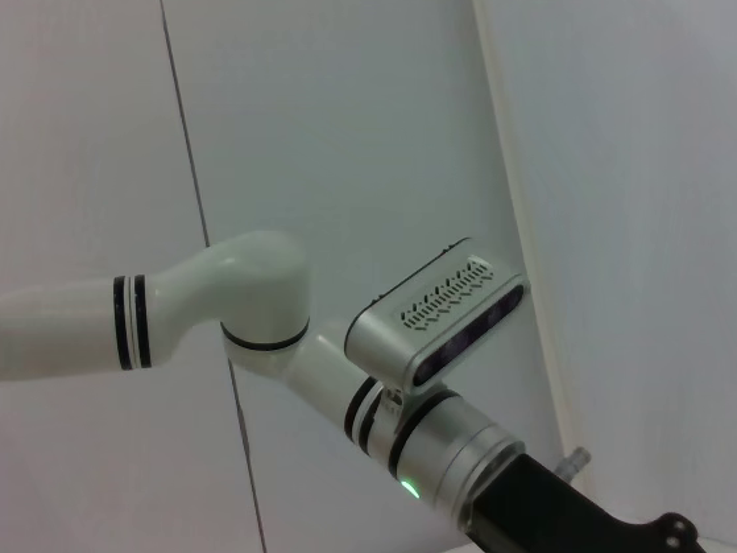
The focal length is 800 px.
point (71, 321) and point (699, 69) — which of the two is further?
point (699, 69)

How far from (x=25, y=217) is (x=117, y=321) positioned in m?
0.36

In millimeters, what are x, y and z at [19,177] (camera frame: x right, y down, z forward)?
(-325, -92, 749)

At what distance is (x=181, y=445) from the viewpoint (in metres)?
0.80

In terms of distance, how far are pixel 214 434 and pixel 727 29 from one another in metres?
0.59

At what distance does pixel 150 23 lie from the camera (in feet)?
2.59

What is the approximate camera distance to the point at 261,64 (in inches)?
32.57

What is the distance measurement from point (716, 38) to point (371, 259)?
0.40m

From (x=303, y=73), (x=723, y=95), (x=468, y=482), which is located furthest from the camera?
(x=303, y=73)

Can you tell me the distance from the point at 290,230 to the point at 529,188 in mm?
272

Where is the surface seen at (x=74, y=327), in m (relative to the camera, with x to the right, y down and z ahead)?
(-0.161, 0.028, 0.441)

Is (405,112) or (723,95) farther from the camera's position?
(405,112)

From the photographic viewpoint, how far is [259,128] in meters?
0.83

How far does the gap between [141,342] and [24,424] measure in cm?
36.9

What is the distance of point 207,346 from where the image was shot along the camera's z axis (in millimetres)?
812

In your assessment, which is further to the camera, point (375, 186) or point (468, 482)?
point (375, 186)

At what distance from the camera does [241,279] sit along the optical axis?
462 mm

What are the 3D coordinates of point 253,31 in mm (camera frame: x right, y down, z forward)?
(-118, -253, 824)

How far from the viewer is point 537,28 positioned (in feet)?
2.69

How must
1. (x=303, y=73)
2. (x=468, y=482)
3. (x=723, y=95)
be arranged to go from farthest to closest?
1. (x=303, y=73)
2. (x=723, y=95)
3. (x=468, y=482)

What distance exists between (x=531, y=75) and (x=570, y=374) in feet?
1.11

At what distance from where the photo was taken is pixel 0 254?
29.28 inches

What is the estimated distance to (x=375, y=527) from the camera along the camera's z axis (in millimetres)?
881
